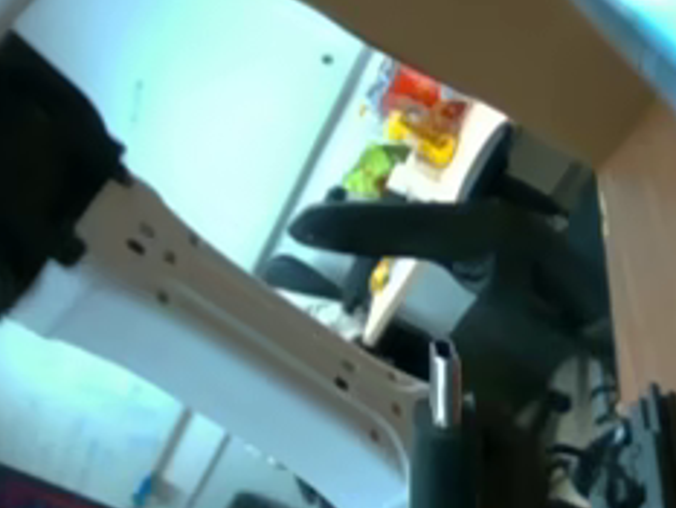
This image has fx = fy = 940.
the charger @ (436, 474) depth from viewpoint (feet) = 0.3
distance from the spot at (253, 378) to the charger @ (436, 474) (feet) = 1.0
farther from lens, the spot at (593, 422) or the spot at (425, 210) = spot at (593, 422)
